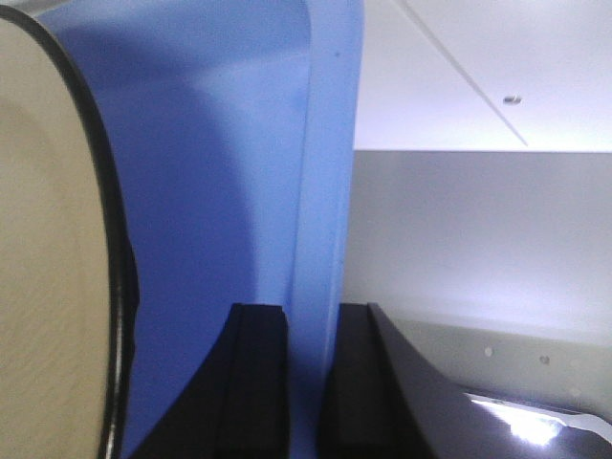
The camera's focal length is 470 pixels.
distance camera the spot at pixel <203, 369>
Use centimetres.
8.3 centimetres
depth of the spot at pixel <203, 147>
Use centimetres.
17.6 centimetres
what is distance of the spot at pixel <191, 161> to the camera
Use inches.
7.0 inches
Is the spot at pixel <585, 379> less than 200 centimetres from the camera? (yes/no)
Yes
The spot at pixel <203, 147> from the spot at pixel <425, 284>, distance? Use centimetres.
108.1 centimetres
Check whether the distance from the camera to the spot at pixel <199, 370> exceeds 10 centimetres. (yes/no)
No
